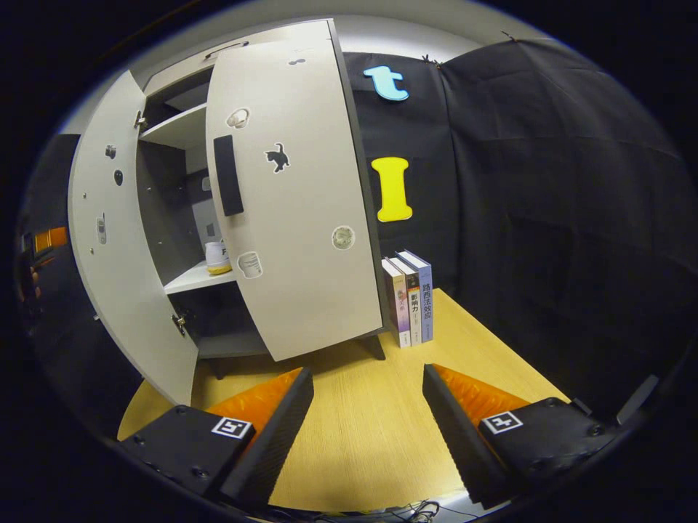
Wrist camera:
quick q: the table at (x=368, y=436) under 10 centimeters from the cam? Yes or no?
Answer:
No
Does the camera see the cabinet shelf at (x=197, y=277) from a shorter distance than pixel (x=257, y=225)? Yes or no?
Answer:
No
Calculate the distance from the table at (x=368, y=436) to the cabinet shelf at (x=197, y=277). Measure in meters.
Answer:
Looks like 0.526 meters.
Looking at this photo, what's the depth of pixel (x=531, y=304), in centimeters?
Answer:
It's roughly 69.9 centimeters from the lens.
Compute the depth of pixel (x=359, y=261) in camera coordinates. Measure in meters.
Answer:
Close to 0.434 meters.
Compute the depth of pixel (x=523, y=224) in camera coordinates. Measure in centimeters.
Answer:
The depth is 68.2 centimeters.
